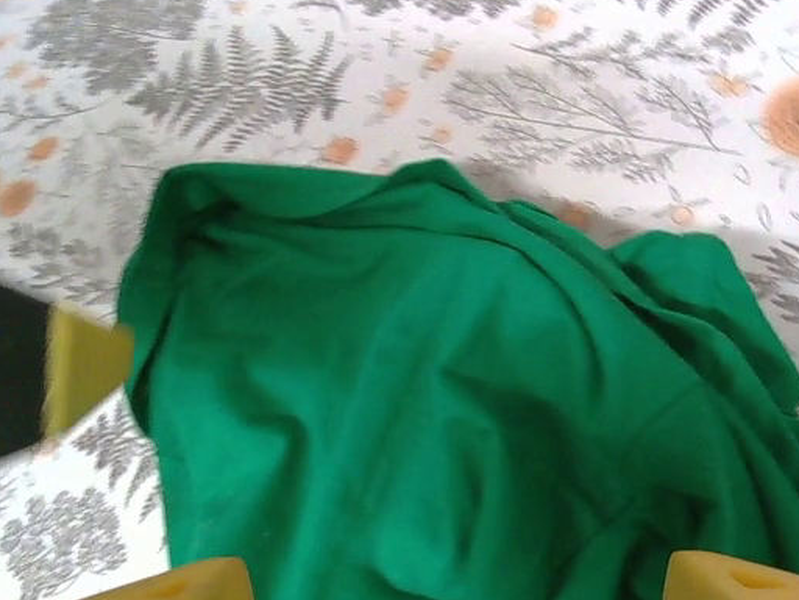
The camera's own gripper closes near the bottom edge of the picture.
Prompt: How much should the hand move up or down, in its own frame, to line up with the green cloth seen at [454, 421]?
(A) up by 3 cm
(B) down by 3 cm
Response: B

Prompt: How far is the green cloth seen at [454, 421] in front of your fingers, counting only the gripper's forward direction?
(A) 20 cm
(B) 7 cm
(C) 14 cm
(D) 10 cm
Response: D

